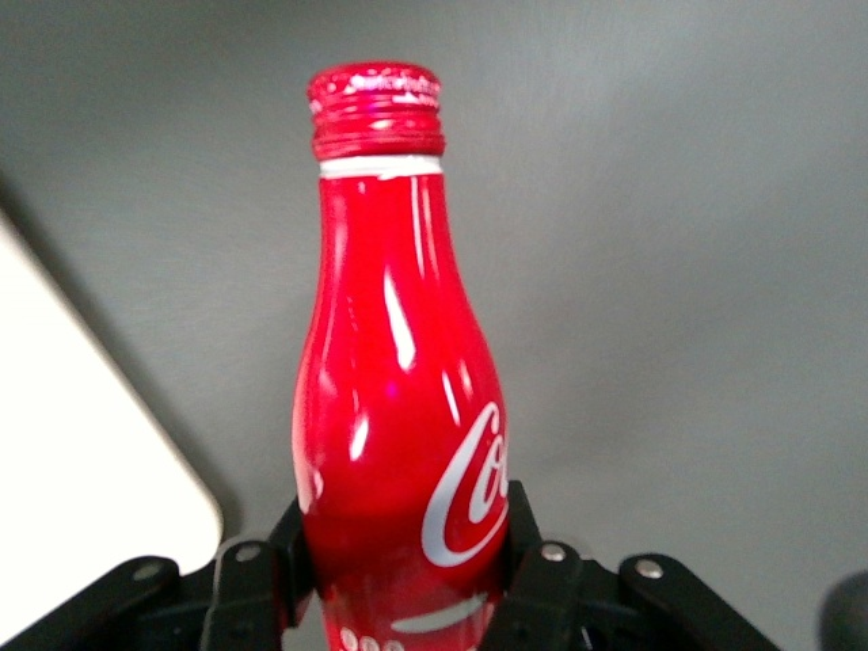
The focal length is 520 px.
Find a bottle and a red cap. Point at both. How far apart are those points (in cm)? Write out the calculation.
Bottle: at (399, 417), depth ≈ 9.9 cm
Red cap: at (375, 107), depth ≈ 9.7 cm
Offset in the image plane ≈ 5.8 cm
Depth offset = 9.9 − 9.7 = 0.2 cm
Distance = √(offset in the image plane² + depth offset²) = √(5.8² + 0.2²) = 5.8 cm
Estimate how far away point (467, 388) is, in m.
0.10
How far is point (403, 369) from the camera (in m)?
0.10
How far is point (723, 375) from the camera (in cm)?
29.3
